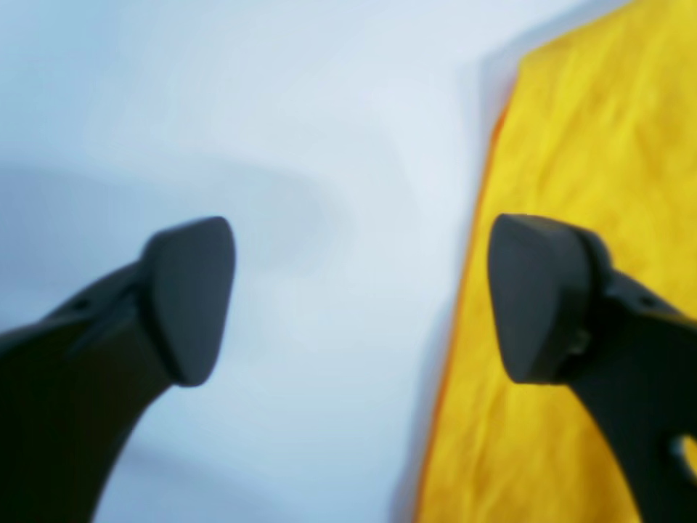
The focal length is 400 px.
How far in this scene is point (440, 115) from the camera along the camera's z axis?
0.562 ft

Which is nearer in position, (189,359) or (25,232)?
(189,359)

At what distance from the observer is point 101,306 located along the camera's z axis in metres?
0.07

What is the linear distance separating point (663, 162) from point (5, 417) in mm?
225

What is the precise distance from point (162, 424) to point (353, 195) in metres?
0.13

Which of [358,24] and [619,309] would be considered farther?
[358,24]

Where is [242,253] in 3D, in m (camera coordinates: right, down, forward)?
(-0.044, -0.003, 0.169)

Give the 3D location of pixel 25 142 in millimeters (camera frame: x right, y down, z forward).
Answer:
(-135, -50, 173)

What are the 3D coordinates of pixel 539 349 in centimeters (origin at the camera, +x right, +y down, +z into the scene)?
(3.7, 1.7, 7.4)

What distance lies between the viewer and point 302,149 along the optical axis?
16.9cm

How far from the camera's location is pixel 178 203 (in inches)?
6.70

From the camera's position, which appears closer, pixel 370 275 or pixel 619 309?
pixel 619 309

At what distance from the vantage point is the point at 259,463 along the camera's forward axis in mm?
170

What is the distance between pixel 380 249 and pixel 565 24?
0.13 m

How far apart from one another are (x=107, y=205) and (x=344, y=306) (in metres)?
0.11

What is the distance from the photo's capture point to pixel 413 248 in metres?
0.17

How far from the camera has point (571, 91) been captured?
0.565 ft

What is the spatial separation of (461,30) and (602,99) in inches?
2.79

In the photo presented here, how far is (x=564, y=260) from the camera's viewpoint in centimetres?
7.0

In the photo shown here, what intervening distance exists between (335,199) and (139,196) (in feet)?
0.27

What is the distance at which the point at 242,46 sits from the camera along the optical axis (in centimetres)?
16.7
